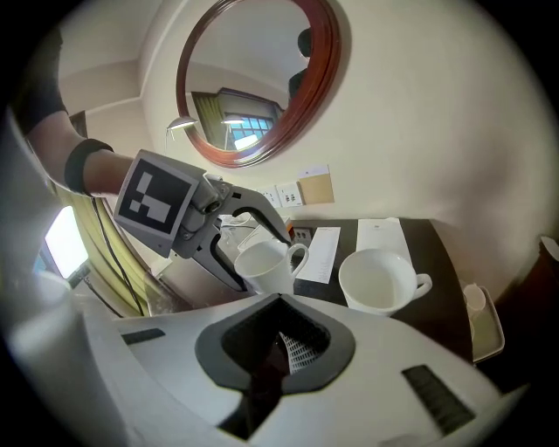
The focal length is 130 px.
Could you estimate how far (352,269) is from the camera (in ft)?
0.50

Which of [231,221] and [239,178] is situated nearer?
[239,178]

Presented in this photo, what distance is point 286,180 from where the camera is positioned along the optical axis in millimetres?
444

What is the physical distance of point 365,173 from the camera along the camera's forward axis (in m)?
0.31

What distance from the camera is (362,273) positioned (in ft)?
0.50

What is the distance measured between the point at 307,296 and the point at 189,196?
23.9cm

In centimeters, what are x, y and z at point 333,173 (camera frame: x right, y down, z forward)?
(14.9, -15.2, 35.5)

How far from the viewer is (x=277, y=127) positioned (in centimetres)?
33.5

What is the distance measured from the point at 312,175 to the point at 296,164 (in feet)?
0.20

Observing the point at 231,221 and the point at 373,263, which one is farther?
the point at 231,221

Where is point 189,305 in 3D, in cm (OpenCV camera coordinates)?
(-24.3, 21.1, 27.5)

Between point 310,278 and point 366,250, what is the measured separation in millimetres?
141

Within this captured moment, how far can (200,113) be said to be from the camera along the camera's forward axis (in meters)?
1.13

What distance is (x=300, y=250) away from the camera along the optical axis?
0.34m

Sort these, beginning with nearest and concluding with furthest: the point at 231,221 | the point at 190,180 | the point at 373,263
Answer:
1. the point at 190,180
2. the point at 373,263
3. the point at 231,221

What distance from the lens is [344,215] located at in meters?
0.40

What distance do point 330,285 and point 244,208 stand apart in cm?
20.5

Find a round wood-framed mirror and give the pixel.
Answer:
[254,88]
